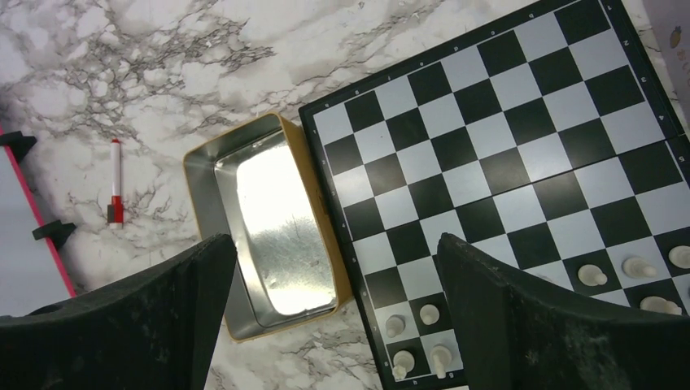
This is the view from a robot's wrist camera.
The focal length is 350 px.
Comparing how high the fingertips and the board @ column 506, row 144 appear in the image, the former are lower.
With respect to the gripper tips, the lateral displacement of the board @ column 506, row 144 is 13.8 centimeters right.
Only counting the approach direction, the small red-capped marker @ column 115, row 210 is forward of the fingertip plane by 18.2 centimeters.
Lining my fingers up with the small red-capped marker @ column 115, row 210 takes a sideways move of 27.7 centimeters left.
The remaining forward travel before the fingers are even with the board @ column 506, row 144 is 13.9 centimeters.
